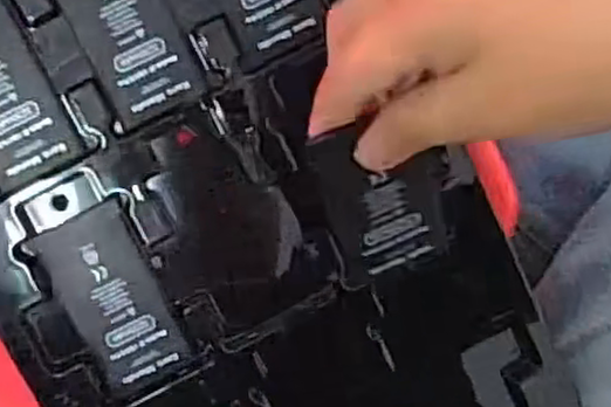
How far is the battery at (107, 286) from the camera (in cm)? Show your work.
Opposite edges: (69, 218), (154, 383)
Physical span ≈ 8.4 cm
Span in pixels = √((154 − 69)² + (383 − 218)²) = 186 px
Focal length ≈ 810 px
Distance from the camera = focal length × physical span / span in pixels = 810 × 8.4 / 186 = 36.6 cm
